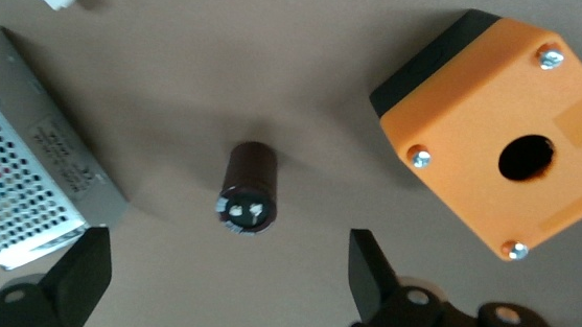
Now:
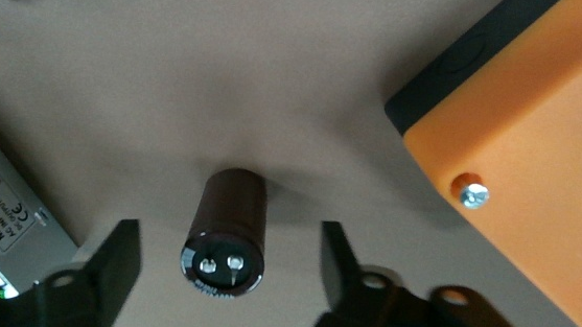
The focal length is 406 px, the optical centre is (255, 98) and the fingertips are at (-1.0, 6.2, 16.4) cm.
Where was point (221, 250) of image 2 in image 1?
[246, 199]
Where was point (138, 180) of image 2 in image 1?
[177, 149]
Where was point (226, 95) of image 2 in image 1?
[247, 85]
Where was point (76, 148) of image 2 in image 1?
[130, 125]
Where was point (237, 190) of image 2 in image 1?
[256, 158]
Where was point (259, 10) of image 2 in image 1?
[275, 22]
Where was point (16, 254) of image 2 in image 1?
[87, 203]
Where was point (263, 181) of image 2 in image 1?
[275, 152]
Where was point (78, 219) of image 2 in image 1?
[129, 181]
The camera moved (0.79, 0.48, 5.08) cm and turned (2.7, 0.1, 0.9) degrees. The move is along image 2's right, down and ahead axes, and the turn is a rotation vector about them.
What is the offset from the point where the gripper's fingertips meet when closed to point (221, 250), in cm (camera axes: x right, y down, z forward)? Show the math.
In image 1: (246, 199)
Lens distortion: small
With the camera's turn undone = (246, 199) rotated by (-2.7, -0.1, -0.9) degrees = (247, 220)
Shift in y = 220 − 250 = -30 px
Pixels from centre = 220 − 98 = 122 px
Depth = (focal length × move down − pixels from centre × move ahead) ÷ shift = (406 × 0.48 − 122 × 5.08) ÷ (-30) = (194.88 − 619.76) ÷ (-30) = -424.88 ÷ (-30) = 14.2 cm
Right of the camera = (x − centre x) × depth ÷ focal length = (221 − 255) × 14.2 ÷ 406 = -1.2 cm
Down from the camera = (y − centre y) × depth ÷ focal length = (250 − 98) × 14.2 ÷ 406 = 5.3 cm
From the fingertips = (right, down, depth) − fingertips = (-1.2, 5.3, 14.2) − (-1.0, 6.2, 16.4) = (-0.2, -0.9, -2.2) cm
Would closing now pinch that exact spot? maybe
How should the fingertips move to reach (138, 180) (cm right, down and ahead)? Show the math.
In image 1: (177, 149)
Lens distortion: small
With the camera's turn undone = (177, 149) rotated by (-2.7, -0.1, -0.9) degrees = (177, 170)
Shift in x = 177 − 138 = 39 px
Pixels from centre = 177 − 255 = -78 px
Depth = (focal length × move right − pixels from centre × move ahead) ÷ shift = (406 × 0.79 − (-78) × 5.08) ÷ 39 = (320.74 − (-396.24)) ÷ 39 = 716.98 ÷ 39 = 18.4 cm
Right of the camera = (x − centre x) × depth ÷ focal length = (138 − 255) × 18.4 ÷ 406 = -5.3 cm
Down from the camera = (y − centre y) × depth ÷ focal length = (180 − 98) × 18.4 ÷ 406 = 3.7 cm
From the fingertips = (right, down, depth) − fingertips = (-5.3, 3.7, 18.4) − (-1.0, 6.2, 16.4) = (-4.3, -2.5, 2.0) cm
Would closing now pinch that exact spot? no
